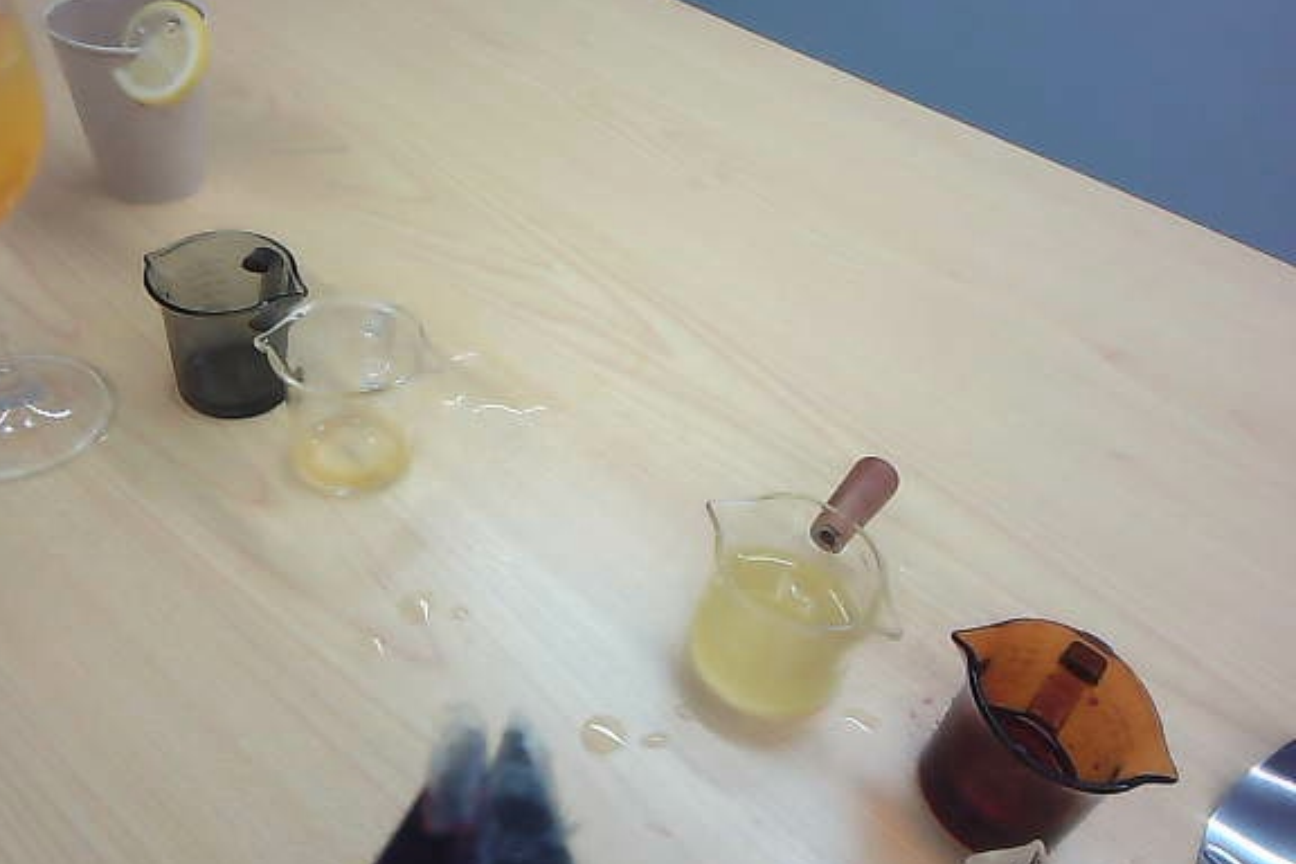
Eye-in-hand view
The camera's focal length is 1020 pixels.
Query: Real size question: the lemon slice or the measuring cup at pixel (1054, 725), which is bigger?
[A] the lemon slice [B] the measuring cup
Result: B
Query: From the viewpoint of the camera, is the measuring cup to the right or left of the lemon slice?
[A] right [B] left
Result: A
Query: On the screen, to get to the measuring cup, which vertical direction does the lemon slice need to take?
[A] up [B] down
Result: B
